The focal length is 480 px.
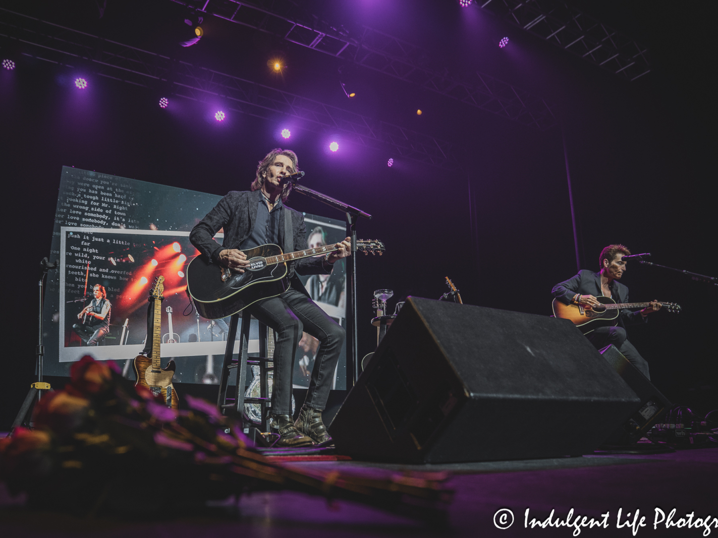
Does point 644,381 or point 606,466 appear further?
point 644,381

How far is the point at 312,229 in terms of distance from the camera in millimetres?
7828

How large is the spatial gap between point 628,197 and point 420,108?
3653 millimetres

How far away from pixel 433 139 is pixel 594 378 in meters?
7.70

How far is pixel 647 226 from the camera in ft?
21.3

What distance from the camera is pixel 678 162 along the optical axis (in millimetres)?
6242

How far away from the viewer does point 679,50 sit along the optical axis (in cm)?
611

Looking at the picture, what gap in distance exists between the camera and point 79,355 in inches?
225

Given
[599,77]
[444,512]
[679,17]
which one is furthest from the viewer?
[599,77]

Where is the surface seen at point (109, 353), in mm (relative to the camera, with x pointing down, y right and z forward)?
(1033, -3039, 5897)

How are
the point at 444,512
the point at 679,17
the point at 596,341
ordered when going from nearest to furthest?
the point at 444,512 < the point at 596,341 < the point at 679,17

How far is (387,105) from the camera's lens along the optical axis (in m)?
8.26

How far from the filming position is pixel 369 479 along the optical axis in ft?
2.52

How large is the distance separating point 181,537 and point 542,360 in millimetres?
1679

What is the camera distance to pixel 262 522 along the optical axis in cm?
82

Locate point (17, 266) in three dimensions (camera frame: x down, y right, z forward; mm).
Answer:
(-32, -4264, 6052)

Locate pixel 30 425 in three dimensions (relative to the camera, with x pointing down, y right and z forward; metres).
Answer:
(1.43, -3.00, 4.42)

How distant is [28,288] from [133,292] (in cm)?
126

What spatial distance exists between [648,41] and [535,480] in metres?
6.99

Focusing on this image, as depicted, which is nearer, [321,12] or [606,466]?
[606,466]

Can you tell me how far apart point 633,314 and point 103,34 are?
7466mm

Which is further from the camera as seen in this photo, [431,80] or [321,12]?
[431,80]

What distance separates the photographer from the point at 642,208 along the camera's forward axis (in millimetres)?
6540
